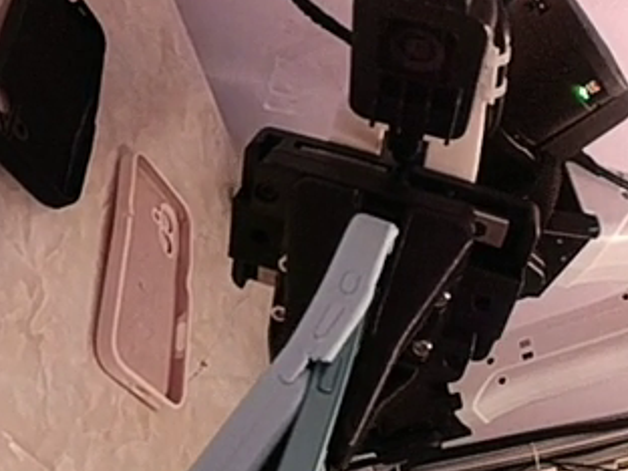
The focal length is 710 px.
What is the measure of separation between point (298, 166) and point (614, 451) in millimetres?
755

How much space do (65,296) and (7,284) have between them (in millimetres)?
46

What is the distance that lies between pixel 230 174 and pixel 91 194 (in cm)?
26.0

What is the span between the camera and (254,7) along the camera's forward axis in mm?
666

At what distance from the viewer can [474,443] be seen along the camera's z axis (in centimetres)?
85.7

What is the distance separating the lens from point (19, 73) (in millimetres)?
325

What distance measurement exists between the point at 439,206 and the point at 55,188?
0.652ft

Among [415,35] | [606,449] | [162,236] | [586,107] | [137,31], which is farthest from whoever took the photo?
[606,449]

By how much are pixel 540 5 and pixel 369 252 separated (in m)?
0.167

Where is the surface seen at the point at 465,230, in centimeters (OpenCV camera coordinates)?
(4.6, -0.2, 21.3)

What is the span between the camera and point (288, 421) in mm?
138

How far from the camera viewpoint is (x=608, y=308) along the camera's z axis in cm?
51.4

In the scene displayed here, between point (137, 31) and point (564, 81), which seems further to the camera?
point (137, 31)

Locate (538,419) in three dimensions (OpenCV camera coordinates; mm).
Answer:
(282, 220, 834)

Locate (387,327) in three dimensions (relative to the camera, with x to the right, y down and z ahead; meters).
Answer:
(0.020, 0.025, 0.193)

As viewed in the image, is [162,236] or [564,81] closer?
[564,81]

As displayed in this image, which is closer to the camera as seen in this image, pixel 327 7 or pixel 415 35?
pixel 415 35

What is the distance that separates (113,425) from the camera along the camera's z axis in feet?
1.108

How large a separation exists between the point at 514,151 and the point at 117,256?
0.215 metres

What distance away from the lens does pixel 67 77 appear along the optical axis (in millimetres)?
369

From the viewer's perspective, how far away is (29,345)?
0.945 ft

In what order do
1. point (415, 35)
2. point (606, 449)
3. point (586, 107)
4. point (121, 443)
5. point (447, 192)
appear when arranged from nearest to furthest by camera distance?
point (415, 35)
point (447, 192)
point (586, 107)
point (121, 443)
point (606, 449)

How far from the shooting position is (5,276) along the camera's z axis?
285 millimetres
